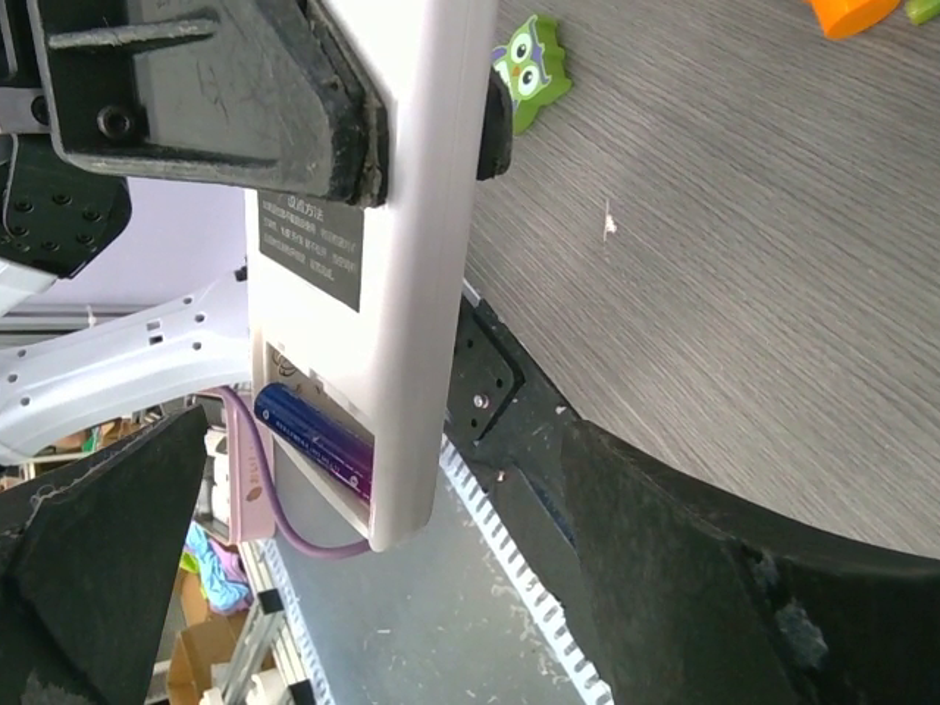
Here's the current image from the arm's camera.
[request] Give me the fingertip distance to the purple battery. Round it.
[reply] 3 cm
